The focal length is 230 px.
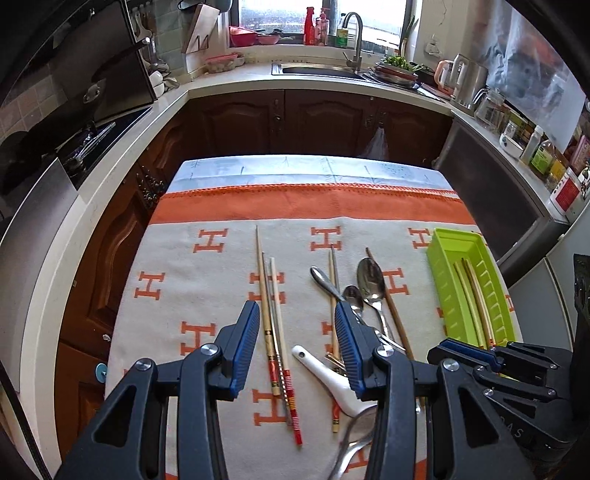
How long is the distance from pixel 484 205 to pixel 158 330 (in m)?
1.000

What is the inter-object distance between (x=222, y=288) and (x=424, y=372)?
0.259 m

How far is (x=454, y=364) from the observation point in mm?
61

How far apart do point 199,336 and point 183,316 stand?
0.116 feet

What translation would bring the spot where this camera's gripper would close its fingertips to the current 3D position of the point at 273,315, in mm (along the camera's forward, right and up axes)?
(133, -25, -43)

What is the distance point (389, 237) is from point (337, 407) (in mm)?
262

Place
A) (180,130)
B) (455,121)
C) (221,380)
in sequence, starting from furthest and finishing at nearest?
(455,121), (180,130), (221,380)

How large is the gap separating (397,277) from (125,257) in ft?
1.656

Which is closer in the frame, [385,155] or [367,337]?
[367,337]

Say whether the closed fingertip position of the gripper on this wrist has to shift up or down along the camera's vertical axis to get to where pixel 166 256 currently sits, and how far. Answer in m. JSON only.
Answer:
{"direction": "up", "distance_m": 0.026}

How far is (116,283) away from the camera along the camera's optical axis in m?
0.338

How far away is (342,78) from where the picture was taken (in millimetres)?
664

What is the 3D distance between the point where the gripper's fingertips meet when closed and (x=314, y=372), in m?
0.134

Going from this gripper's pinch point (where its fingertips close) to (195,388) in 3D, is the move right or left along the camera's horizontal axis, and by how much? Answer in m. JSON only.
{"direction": "left", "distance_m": 0.031}

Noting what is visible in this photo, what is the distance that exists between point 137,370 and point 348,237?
1.041 feet

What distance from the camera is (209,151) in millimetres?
807

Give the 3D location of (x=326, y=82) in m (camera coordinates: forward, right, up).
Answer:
(0.627, 0.115, 0.583)

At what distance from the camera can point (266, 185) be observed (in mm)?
403

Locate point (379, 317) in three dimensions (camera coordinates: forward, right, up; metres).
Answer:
(0.266, 0.110, -0.085)

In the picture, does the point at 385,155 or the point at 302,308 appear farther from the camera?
the point at 385,155

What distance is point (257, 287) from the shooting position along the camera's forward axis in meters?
0.286

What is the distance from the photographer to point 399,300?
0.921 feet

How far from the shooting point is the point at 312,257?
0.316 meters

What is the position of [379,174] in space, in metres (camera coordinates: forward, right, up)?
(0.455, 0.188, 0.169)

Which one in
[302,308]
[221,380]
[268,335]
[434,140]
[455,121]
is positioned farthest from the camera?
[434,140]

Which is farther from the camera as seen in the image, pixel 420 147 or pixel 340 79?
pixel 420 147

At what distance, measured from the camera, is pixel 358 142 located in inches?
32.97
